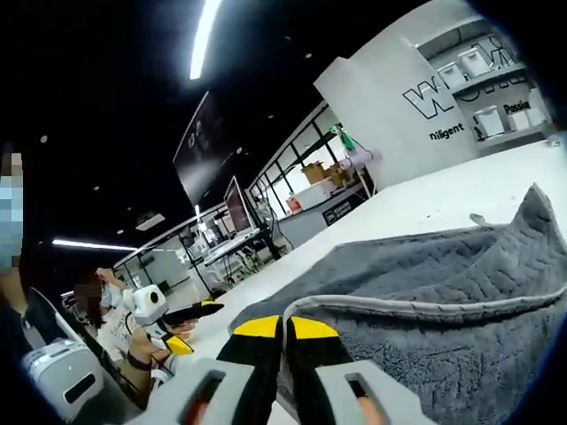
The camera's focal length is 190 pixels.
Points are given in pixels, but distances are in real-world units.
distance from point column 280, row 175 to point column 159, row 340 = 547 centimeters
closest between point column 259, row 360 and point column 384, row 92 = point column 259, row 360
point column 248, row 340 depth estimate = 8 centimeters
point column 248, row 340 / point column 322, row 125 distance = 432 centimeters
depth of point column 159, row 340 = 20 centimeters
3D distance between point column 384, row 92 and point column 259, row 360 = 315 centimeters
greater camera distance (point column 280, row 175, point column 343, row 198) = point column 280, row 175
